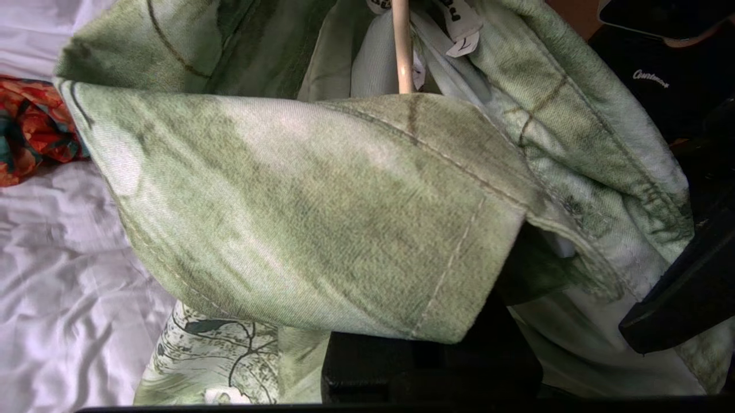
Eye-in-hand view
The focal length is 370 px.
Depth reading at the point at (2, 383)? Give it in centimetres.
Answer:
38.1 cm
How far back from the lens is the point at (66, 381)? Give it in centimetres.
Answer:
39.5 cm
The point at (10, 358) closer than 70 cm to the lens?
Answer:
yes
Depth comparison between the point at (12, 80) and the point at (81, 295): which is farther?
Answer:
the point at (12, 80)
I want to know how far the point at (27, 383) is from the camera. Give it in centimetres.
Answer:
38.6 cm
